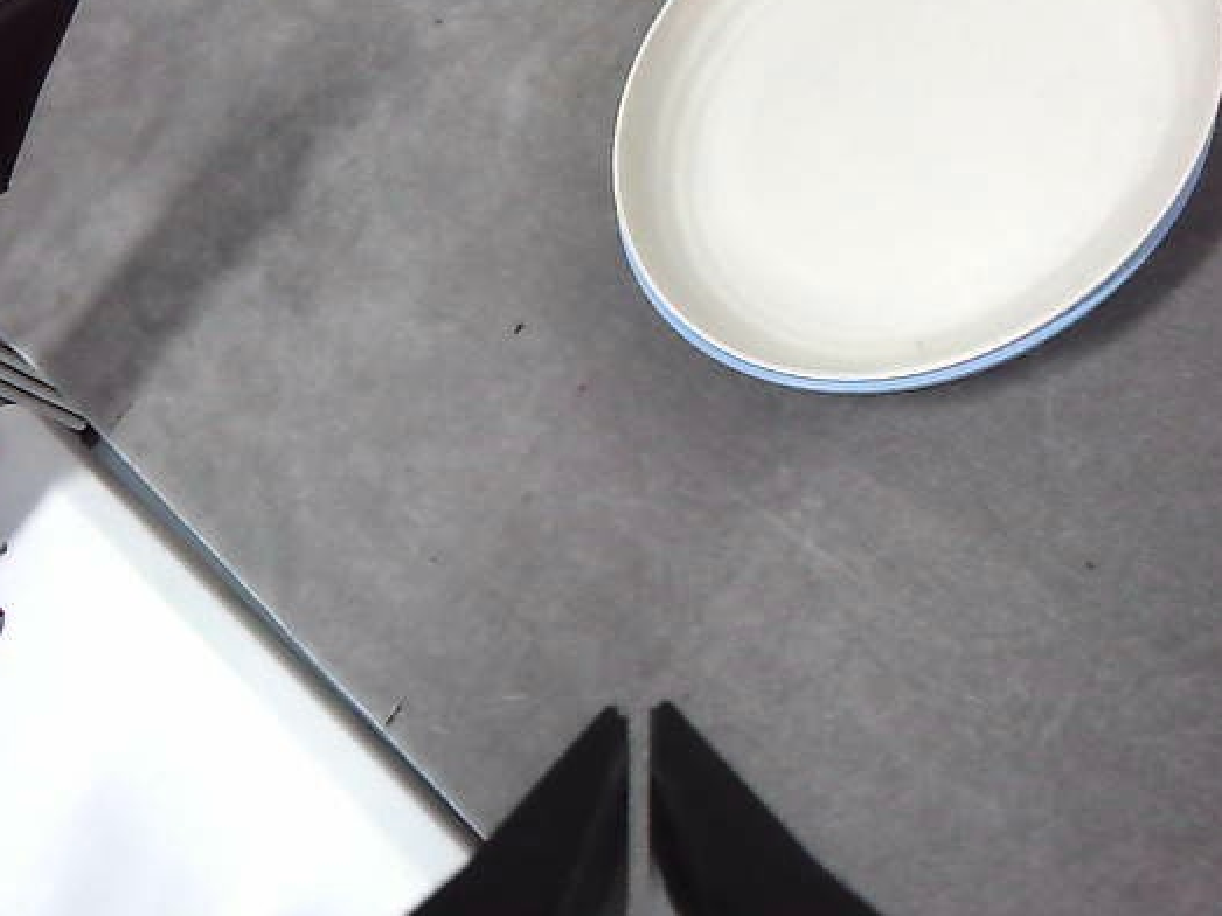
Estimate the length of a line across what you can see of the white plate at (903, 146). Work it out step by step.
Physical size ≈ 19.7 cm
Opposite edges: (615, 160), (1202, 160)
Apparent size = 1202 - 615 = 587 px
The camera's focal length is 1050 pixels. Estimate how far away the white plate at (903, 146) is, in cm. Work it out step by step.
Distance from the camera = focal length × physical size / apparent size = 1050 × 19.7 / 587 = 35.2 cm
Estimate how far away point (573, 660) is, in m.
0.367
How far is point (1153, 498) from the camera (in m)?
0.310
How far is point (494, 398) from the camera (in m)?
0.417
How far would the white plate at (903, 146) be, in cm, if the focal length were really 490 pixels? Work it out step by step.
Distance from the camera = focal length × physical size / apparent size = 490 × 19.7 / 587 = 16.4 cm
